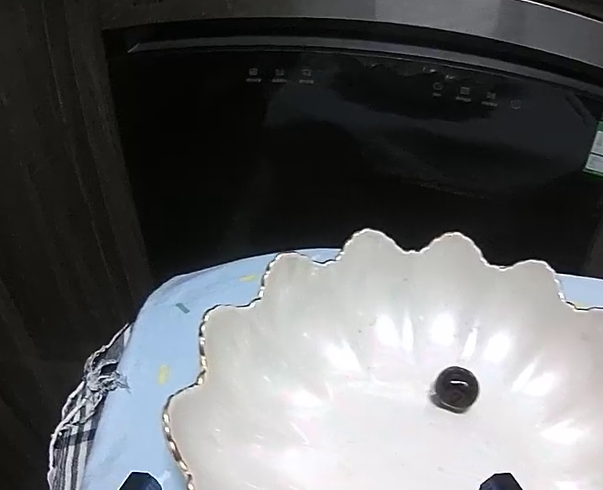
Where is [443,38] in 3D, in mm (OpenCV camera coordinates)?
(136, -212, 434)

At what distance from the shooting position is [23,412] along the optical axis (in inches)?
17.32

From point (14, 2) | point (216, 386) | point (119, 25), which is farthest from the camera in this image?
point (119, 25)

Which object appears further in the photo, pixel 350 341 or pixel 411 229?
pixel 411 229

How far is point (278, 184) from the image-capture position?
0.568 m

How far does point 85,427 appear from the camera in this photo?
0.273m

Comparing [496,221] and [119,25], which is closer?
[119,25]

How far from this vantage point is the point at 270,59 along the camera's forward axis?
0.474 metres

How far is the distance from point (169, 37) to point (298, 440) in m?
0.425

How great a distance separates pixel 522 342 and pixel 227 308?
7.73 inches

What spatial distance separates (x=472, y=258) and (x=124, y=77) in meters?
0.424

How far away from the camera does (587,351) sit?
0.267 meters

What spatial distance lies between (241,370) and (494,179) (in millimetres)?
387

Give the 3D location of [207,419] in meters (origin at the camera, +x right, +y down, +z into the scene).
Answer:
(-0.047, 0.085, 0.223)

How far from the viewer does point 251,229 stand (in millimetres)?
615

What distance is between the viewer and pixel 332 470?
0.245 metres

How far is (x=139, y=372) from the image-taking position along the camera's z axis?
30.2 centimetres

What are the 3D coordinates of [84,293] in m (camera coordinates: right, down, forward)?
(-0.281, 0.052, 0.576)

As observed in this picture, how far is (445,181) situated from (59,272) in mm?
458

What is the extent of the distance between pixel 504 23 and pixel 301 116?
0.234 metres

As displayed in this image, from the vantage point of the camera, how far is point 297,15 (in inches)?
17.32

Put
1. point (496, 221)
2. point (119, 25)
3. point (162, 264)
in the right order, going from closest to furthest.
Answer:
point (119, 25)
point (496, 221)
point (162, 264)

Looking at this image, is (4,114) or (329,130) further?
(329,130)
